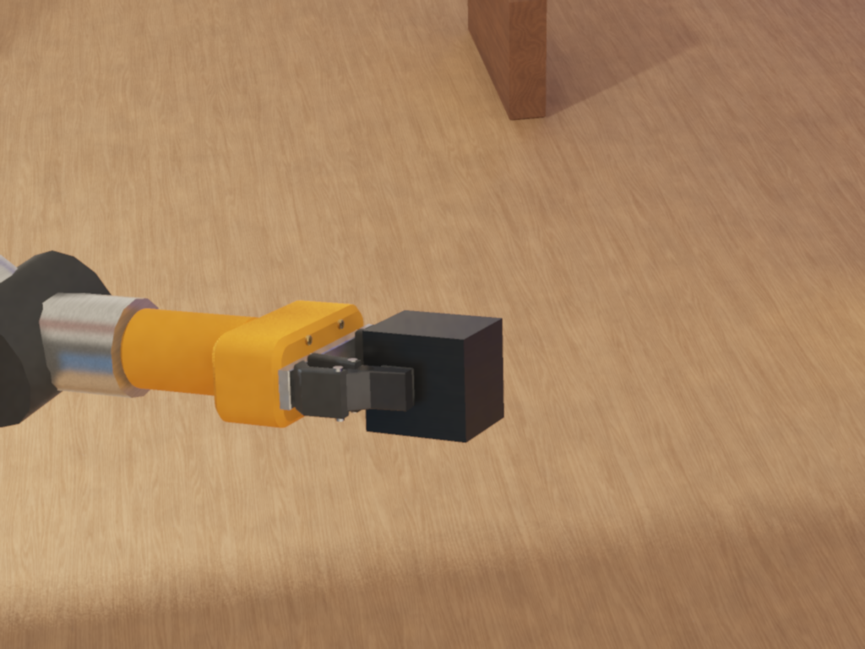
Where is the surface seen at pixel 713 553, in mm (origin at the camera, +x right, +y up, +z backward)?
(341, -278, -2254)

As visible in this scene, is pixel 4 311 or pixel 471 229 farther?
pixel 471 229

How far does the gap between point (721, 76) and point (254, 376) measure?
2.702 meters

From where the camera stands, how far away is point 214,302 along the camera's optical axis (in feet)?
9.161

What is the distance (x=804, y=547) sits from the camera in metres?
2.261

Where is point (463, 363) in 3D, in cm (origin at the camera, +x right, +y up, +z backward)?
(1.4, -1.8, -85.2)

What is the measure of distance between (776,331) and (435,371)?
6.209 ft

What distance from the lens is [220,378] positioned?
2.885 ft

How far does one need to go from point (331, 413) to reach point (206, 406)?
1721mm

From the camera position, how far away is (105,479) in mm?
2414

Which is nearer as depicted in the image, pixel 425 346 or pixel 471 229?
pixel 425 346

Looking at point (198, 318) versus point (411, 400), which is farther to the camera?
point (198, 318)

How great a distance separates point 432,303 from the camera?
2.775 metres

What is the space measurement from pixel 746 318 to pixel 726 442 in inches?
12.66

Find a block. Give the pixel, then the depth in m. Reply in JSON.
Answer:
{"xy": [442, 373], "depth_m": 0.858}

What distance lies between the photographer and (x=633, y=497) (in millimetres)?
2355

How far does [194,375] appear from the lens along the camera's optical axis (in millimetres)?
918

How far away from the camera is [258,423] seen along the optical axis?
88.1 cm
